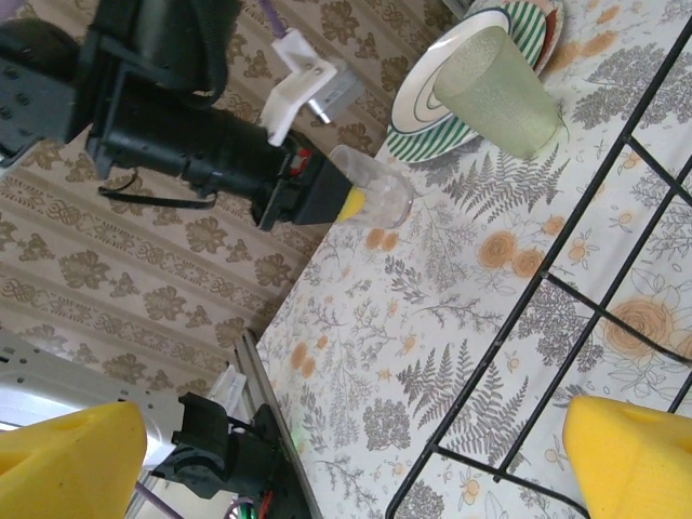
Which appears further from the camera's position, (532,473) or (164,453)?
(164,453)

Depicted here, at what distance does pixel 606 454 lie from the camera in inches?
3.16

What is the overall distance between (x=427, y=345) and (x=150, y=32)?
34.2cm

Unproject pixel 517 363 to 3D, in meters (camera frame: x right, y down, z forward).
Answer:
(0.135, 0.084, 0.336)

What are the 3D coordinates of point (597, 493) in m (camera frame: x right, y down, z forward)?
(0.050, 0.047, 0.083)

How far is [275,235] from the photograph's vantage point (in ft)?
2.538

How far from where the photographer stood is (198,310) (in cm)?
76.1

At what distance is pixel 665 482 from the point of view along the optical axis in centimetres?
6.6

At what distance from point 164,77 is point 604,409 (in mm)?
268

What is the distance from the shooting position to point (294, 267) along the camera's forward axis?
0.806 meters

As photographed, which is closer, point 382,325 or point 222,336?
point 382,325

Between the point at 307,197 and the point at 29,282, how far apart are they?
1.859 ft

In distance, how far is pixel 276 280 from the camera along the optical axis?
2.625 feet

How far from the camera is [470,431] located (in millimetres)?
341

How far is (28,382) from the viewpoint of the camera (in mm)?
362

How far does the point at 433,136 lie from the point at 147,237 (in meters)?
0.480

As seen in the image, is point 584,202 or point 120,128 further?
point 120,128
